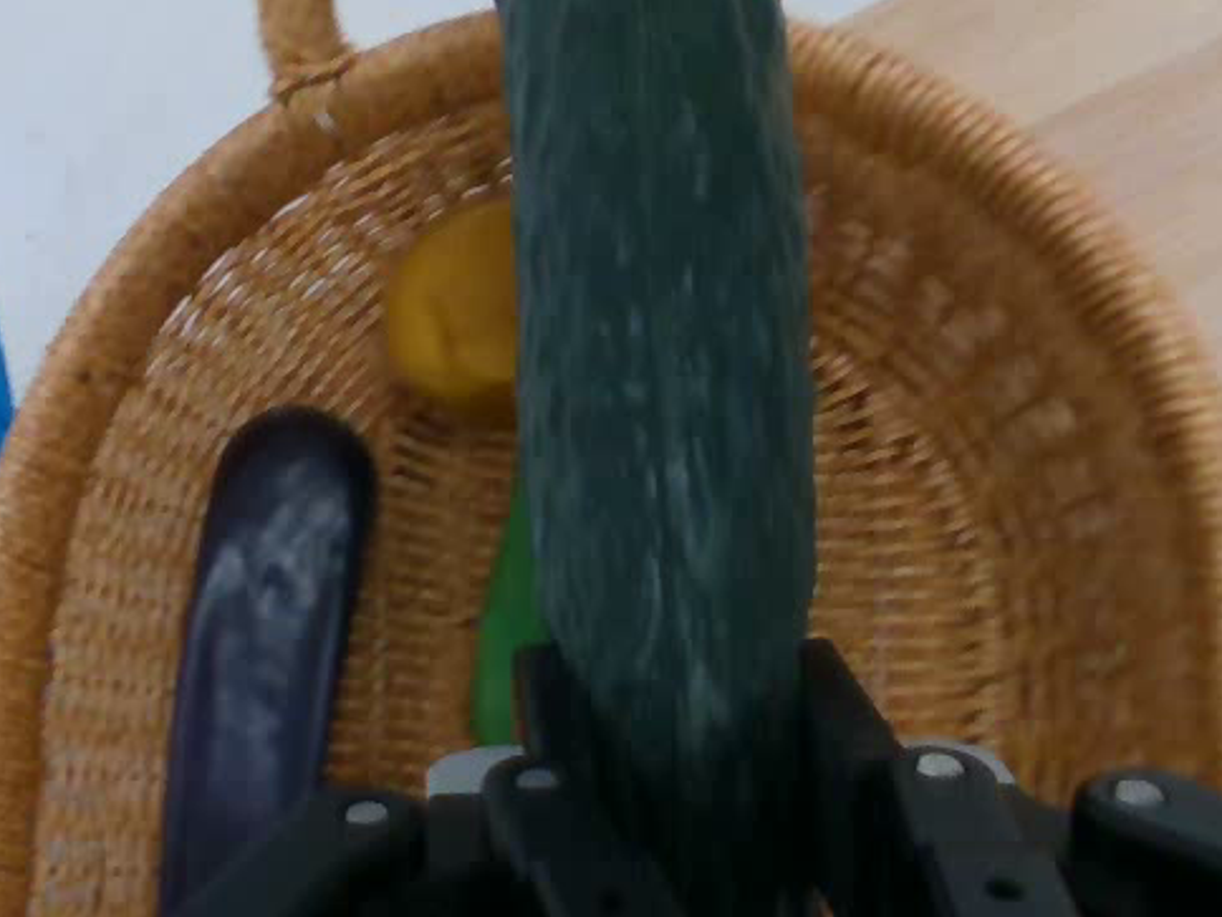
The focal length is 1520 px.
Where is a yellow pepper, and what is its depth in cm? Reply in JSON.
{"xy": [448, 304], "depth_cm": 30.8}
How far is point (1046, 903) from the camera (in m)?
0.116
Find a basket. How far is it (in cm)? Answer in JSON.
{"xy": [102, 708], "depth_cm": 35.1}
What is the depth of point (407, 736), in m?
0.363
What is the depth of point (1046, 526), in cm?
29.7
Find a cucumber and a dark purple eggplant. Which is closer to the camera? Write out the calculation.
Cucumber: at (667, 407), depth ~ 16.7 cm
Dark purple eggplant: at (263, 650), depth ~ 33.5 cm
Depths: 16.7 < 33.5
Closer to the camera: cucumber
